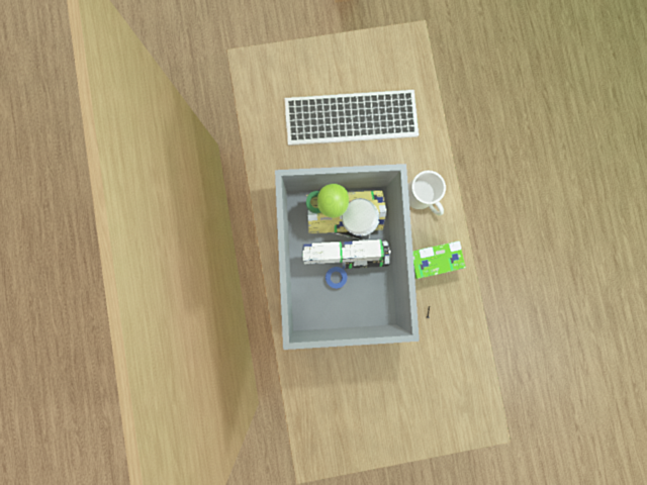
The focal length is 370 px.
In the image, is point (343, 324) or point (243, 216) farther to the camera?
point (243, 216)

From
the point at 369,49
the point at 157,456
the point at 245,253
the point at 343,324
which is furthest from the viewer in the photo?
the point at 245,253

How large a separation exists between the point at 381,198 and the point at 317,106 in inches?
12.42

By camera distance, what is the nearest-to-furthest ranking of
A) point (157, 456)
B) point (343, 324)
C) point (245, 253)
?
point (157, 456) → point (343, 324) → point (245, 253)

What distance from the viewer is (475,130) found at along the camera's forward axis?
5.903 ft

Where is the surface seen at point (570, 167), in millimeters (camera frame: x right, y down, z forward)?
(1190, -363, 1799)

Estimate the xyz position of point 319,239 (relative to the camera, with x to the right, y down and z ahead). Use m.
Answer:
(-0.010, -0.007, 1.004)

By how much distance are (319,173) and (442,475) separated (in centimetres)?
155.4

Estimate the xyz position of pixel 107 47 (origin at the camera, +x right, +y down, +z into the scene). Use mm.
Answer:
(-444, -400, 768)

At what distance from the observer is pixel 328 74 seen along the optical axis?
1.04 meters

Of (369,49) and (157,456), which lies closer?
(157,456)

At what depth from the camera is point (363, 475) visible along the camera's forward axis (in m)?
1.66

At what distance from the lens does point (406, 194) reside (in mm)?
850

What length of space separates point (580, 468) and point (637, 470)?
0.26m

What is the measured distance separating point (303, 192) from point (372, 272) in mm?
284

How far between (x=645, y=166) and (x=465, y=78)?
0.97 metres

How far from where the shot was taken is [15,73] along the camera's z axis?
69.20 inches

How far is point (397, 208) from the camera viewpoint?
904 mm

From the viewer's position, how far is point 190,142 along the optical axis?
127.7 cm

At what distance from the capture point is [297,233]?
1.00 m

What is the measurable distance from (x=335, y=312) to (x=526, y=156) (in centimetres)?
138.0

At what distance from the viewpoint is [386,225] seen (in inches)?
39.86
